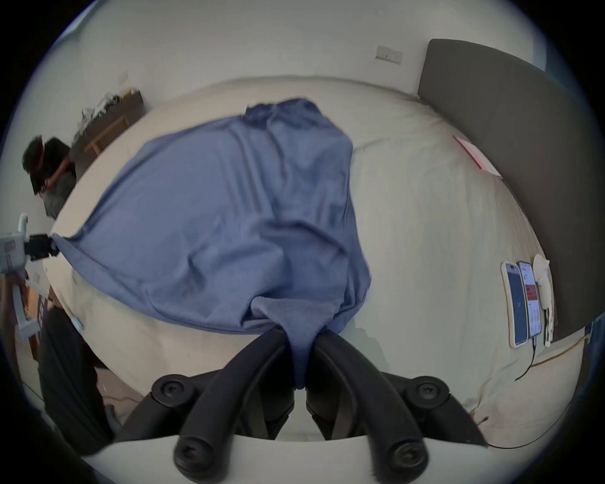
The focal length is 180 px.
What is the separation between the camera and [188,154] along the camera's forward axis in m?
0.283

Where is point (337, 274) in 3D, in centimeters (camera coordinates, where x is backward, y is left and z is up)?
(-18.1, -3.5, -3.4)

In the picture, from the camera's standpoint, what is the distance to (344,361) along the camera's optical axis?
6.2cm

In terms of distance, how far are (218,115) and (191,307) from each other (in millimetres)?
596

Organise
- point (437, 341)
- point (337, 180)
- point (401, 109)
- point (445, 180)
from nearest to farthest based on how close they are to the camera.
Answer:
point (437, 341) < point (337, 180) < point (445, 180) < point (401, 109)

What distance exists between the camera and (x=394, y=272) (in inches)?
7.30

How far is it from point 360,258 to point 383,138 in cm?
33.1

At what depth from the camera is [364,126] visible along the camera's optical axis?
37.9cm

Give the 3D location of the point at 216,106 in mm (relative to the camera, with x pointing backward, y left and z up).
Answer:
(-527, 348, 548)

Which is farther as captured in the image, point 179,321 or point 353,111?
point 353,111

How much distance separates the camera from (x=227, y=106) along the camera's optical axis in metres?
0.505

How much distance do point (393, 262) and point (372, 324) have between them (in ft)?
0.254

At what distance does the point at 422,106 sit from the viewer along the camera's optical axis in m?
0.657

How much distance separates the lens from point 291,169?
0.851ft

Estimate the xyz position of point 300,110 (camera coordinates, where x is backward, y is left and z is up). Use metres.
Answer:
(-0.366, 0.005, 0.328)

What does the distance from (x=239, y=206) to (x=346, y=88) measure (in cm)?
89.3

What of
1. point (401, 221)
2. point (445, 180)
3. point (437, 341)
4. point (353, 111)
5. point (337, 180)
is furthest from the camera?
point (353, 111)

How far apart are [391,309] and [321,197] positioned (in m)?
0.163

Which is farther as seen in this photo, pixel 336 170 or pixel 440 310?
pixel 336 170

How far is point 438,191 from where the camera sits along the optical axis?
263mm

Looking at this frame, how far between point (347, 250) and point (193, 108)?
91.3cm

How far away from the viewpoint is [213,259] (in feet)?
0.578

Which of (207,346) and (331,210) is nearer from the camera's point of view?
(207,346)
